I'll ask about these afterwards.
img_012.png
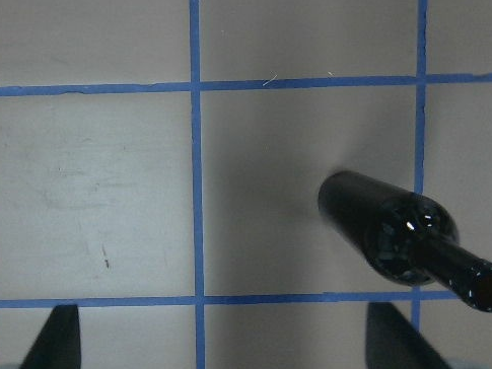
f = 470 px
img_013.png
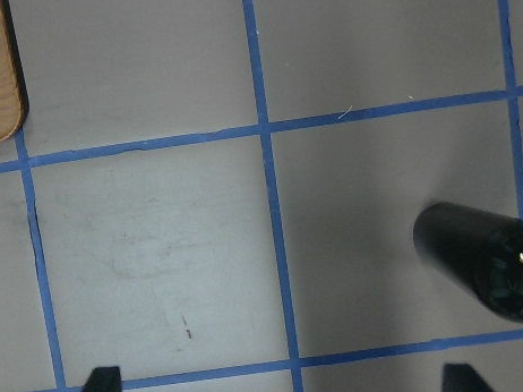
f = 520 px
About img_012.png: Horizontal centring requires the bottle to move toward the left.
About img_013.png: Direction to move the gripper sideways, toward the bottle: right.
